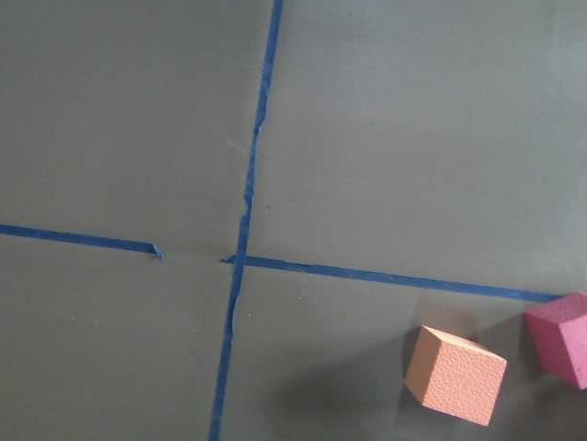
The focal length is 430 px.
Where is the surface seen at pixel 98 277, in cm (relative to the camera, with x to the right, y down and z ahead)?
(-19.7, 5.7, 43.7)

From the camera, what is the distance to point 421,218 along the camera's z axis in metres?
0.44

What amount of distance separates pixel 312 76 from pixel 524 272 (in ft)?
0.96

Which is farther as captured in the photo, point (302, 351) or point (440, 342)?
point (302, 351)

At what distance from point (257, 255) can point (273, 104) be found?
6.10 inches

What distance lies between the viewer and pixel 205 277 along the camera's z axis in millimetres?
436

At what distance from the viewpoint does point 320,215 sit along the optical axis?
437 millimetres

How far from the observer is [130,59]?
1.450ft

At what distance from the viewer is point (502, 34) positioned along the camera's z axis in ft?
1.45

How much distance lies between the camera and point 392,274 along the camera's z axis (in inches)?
17.15

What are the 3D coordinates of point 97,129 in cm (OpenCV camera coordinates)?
(-20.0, -9.3, 44.0)

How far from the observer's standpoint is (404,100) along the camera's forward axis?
0.44m

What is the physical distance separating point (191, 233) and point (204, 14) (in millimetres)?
224

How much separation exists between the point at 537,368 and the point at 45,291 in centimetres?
50.2

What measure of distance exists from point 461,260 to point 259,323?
0.700 feet

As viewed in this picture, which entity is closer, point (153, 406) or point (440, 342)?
point (440, 342)

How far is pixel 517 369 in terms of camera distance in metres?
0.43

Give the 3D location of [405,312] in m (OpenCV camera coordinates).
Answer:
(0.113, 0.093, 0.434)

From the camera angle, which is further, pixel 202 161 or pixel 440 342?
pixel 202 161

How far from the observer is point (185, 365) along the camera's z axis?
0.43 metres

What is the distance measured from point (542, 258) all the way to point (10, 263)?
53.9cm
